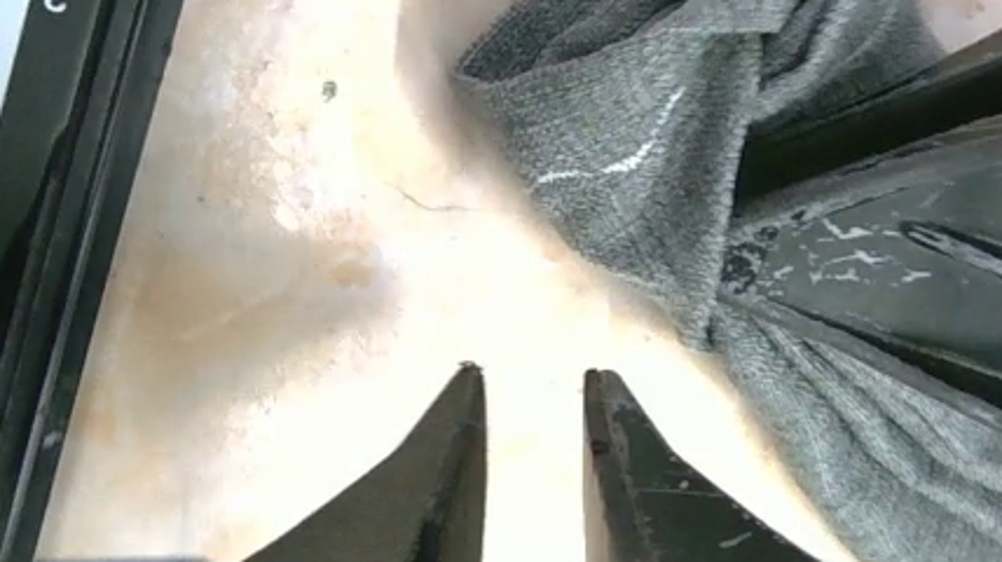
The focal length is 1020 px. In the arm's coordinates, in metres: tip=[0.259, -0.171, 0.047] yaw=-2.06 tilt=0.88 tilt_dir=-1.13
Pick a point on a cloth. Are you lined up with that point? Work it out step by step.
Cloth: at (715, 17)
Going straight down, the gripper lands at: (428, 347)
Offset right in the image: about 0.028 m
Offset up in the image: about 0.054 m
Image right, in the arm's axes = (cos(yaw), sin(yaw)) = (cos(-2.06), sin(-2.06)) = (-0.470, -0.883)
Image up, in the arm's axes = (-sin(yaw), cos(yaw)) = (0.883, -0.470)
Move = offset right * image right + offset up * image up = 0.028 * (-0.470, -0.883) + 0.054 * (0.883, -0.470) = (0.035, -0.050) m
New position = tip + move = (0.259, -0.171) + (0.035, -0.050) = (0.294, -0.221) m
Distance to move = sqrt(0.035^2 + (-0.050)^2) = 0.061 m
Lined up (within 0.02 m)? 0.061 >= 0.02, so no
